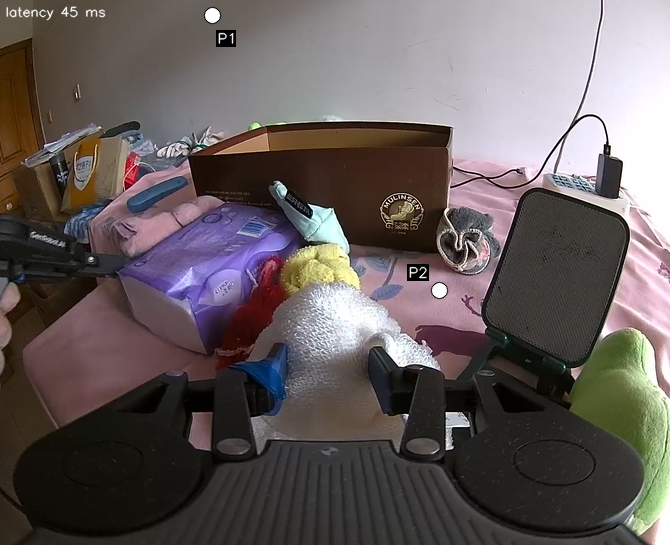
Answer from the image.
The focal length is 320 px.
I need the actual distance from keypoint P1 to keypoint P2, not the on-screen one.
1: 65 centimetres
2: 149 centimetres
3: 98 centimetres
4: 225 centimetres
3: 98 centimetres

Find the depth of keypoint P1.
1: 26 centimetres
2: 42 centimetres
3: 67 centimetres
3: 67 centimetres

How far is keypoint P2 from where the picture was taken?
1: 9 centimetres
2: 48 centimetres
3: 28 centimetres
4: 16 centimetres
3: 28 centimetres

